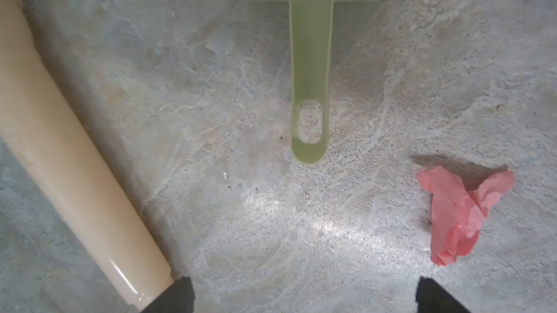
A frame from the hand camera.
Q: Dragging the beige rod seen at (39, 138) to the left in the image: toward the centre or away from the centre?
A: Away from the centre
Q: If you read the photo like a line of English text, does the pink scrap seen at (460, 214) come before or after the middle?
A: After
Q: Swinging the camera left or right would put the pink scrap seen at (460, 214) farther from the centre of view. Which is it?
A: Left
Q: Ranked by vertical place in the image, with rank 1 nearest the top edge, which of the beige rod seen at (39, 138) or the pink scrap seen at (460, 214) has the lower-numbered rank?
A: The beige rod
